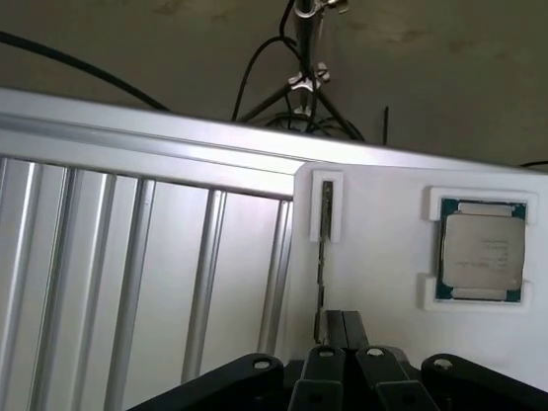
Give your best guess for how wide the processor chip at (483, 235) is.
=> approx. 1.7 in
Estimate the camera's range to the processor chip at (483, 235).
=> approx. 7.8 in
